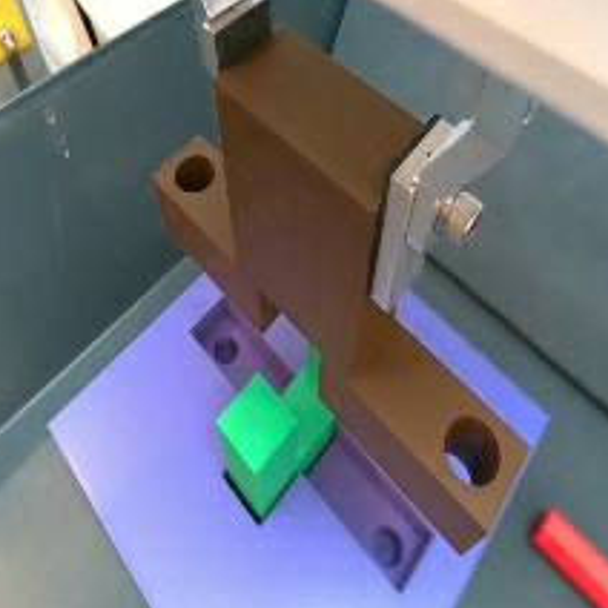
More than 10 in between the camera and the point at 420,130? Nope
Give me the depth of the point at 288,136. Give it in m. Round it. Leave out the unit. 0.12
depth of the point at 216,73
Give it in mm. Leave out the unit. 136
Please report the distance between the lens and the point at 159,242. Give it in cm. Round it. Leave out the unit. 39
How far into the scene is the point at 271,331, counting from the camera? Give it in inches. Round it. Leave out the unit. 12
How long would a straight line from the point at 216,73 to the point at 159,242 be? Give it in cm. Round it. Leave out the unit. 27
